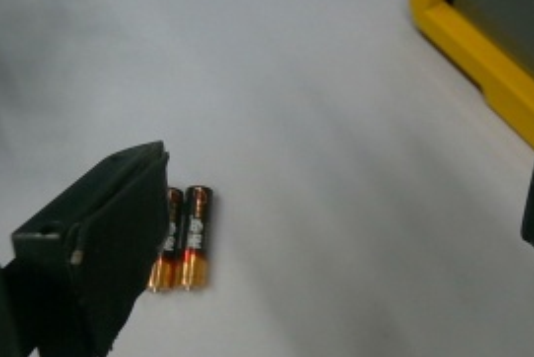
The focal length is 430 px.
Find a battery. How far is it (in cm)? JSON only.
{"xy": [194, 233], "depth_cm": 20.7}
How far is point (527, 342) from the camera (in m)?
0.19
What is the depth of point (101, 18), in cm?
29.2
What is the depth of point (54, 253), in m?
0.06
